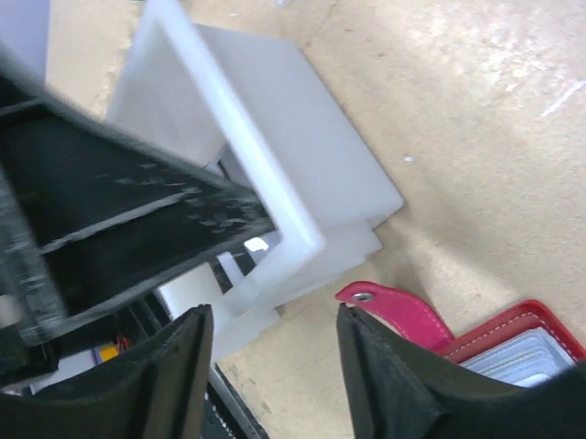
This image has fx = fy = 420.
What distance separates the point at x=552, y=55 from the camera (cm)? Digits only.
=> 14.4
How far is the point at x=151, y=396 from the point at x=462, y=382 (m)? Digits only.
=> 0.054
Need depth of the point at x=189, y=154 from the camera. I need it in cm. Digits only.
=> 24.3
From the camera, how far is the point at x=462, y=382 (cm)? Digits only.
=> 7.2
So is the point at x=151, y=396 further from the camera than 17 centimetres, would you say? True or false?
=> false
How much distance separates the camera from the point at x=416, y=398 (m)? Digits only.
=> 0.063
